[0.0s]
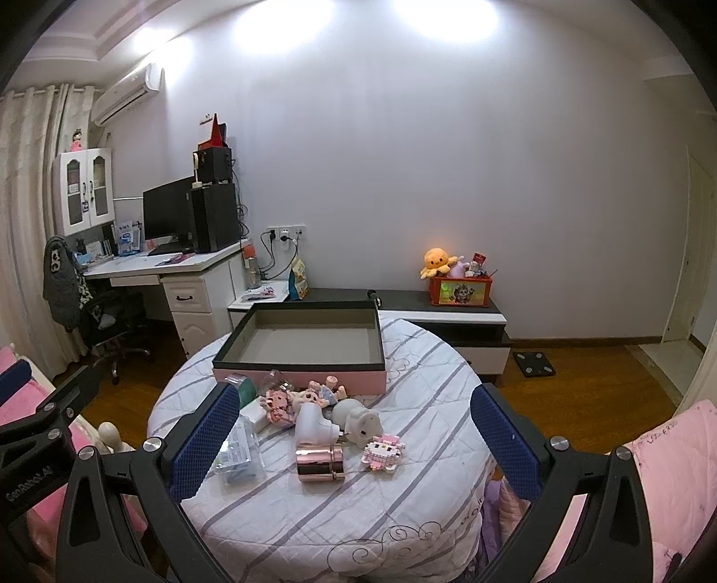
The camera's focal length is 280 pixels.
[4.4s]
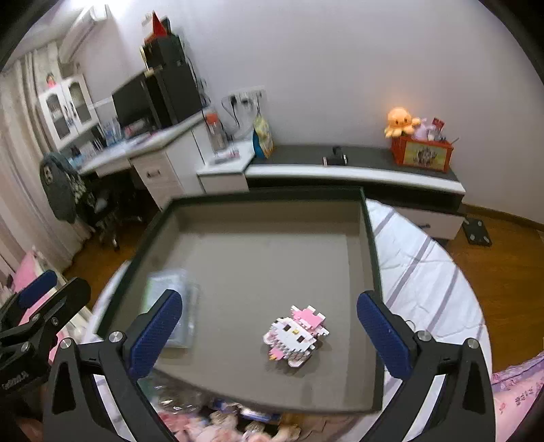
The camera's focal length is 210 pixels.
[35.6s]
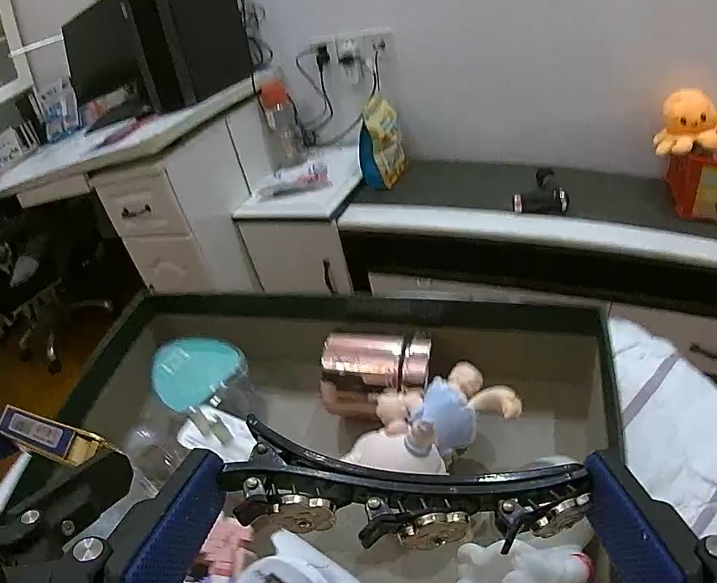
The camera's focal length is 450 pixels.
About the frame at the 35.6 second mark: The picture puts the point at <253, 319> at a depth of 26 cm.
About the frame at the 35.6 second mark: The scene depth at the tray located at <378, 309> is 23 cm.
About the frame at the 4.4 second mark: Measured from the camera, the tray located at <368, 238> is 20 cm away.
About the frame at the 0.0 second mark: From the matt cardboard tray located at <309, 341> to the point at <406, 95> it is 145 cm.
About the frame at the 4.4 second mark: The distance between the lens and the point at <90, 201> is 121 cm.
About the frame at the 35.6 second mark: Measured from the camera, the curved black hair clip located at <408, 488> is 10 cm away.
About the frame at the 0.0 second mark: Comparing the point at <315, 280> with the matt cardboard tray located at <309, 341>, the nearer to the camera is the matt cardboard tray located at <309, 341>.
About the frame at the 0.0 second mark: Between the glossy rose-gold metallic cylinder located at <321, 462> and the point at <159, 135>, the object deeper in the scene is the point at <159, 135>.
